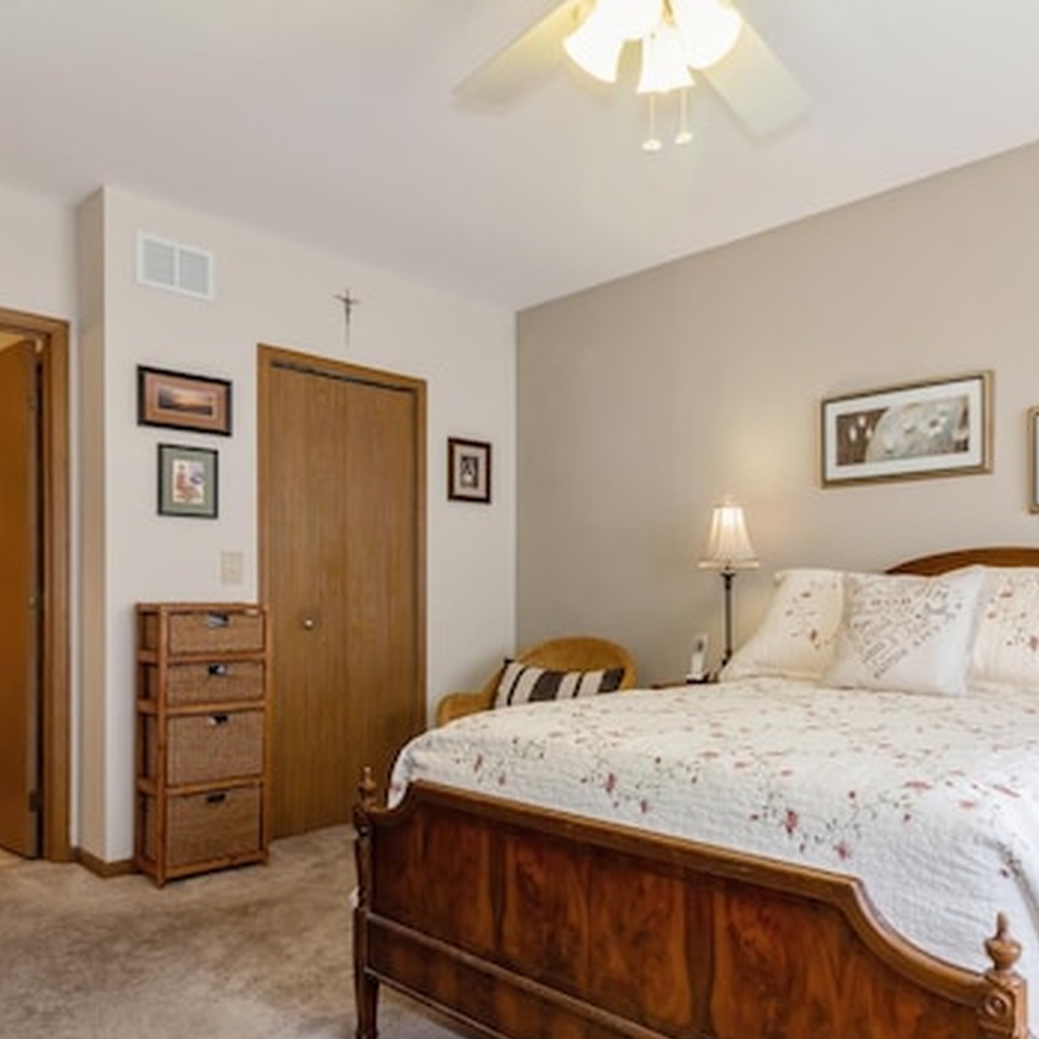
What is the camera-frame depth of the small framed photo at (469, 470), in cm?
477.3
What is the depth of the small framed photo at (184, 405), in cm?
368.4
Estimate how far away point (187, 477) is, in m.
3.73
